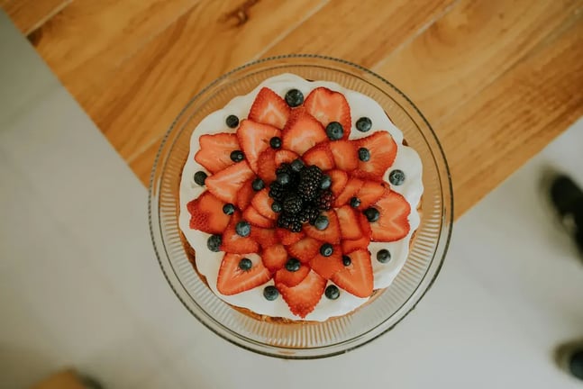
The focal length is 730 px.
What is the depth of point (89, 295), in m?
0.969
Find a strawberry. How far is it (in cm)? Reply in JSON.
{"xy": [239, 275], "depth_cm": 69.4}
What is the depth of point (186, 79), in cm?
82.0
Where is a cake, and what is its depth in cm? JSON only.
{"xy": [299, 200], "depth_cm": 63.8}
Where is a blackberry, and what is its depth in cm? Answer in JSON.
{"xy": [309, 182], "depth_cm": 63.8}
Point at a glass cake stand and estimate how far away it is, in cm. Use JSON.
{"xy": [332, 328], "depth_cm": 73.8}
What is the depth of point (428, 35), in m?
0.817
